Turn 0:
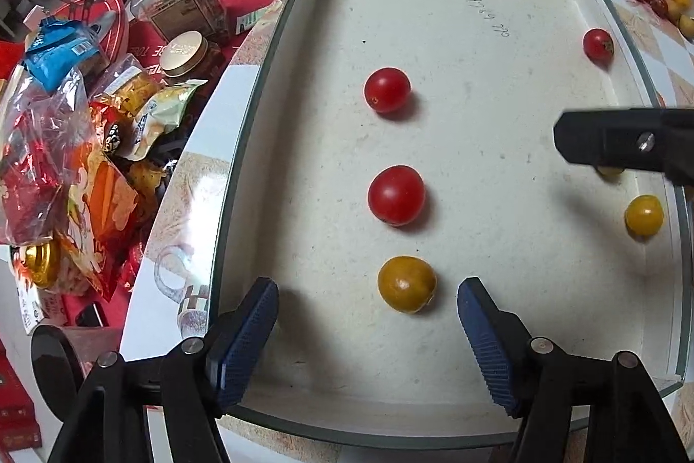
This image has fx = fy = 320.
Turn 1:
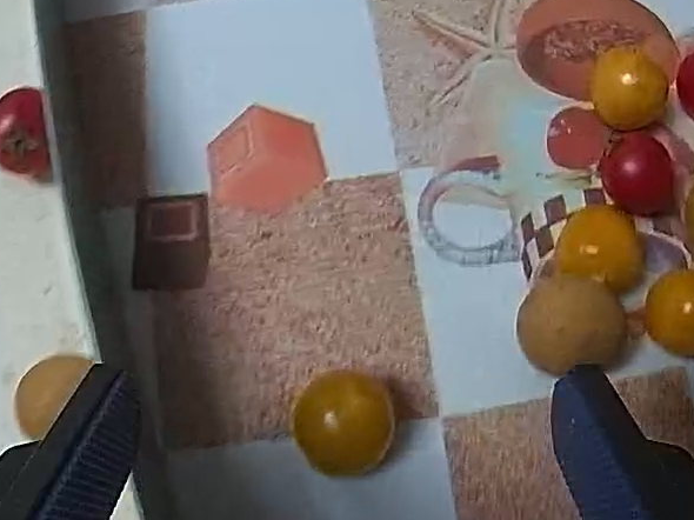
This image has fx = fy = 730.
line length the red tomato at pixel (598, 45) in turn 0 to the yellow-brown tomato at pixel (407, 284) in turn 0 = 19.5 centimeters
